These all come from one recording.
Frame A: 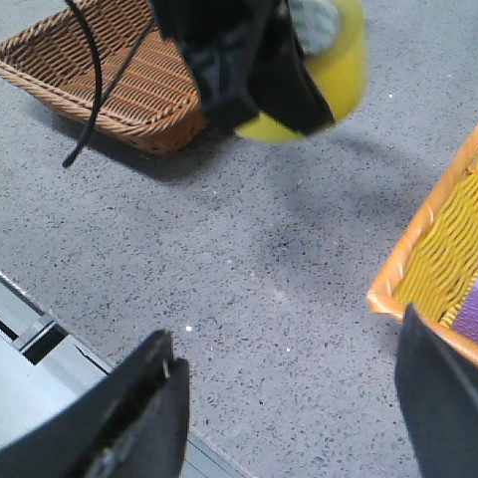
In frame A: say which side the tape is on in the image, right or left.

right

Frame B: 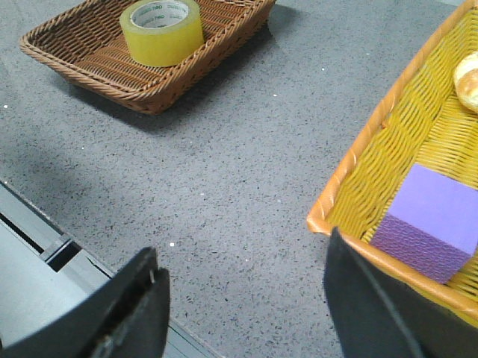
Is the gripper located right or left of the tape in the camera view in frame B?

right

